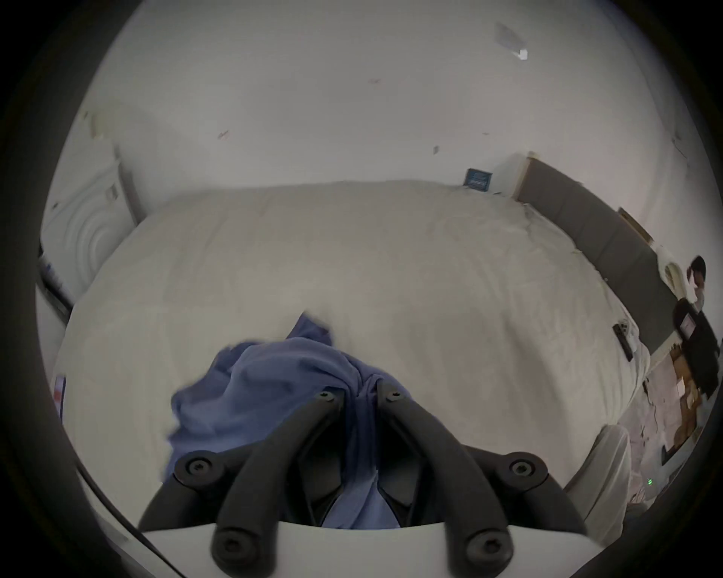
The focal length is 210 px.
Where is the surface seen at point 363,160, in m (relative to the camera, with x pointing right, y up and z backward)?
(0.007, 0.592, -0.862)

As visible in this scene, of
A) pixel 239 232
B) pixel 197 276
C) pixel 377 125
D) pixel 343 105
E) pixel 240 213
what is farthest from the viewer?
pixel 377 125

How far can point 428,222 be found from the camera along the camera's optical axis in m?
0.634

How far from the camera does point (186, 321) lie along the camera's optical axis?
1.042 feet

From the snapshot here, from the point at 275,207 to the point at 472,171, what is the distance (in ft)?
3.337

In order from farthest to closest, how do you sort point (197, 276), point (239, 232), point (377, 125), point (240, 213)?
1. point (377, 125)
2. point (240, 213)
3. point (239, 232)
4. point (197, 276)

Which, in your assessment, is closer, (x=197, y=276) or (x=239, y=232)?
(x=197, y=276)

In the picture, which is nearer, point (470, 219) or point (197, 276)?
point (197, 276)

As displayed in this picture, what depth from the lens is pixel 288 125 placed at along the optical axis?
0.689m

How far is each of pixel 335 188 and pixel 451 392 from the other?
80.6 cm

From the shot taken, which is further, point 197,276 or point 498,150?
point 498,150

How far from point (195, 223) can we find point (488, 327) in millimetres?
893

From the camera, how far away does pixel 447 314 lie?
15.41 inches

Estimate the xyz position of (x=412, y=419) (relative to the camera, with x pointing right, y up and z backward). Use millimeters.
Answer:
(19, -50, -71)

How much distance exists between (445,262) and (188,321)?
0.581 meters

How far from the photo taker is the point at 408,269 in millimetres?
468

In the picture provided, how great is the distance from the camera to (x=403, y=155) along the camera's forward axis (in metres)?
0.868

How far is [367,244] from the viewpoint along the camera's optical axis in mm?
522

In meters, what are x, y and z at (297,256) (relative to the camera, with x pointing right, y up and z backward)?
(-0.148, 0.076, -0.469)

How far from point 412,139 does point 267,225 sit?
0.762m

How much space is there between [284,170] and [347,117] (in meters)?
0.367

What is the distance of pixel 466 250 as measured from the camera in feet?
1.783

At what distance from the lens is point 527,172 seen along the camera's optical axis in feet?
2.821
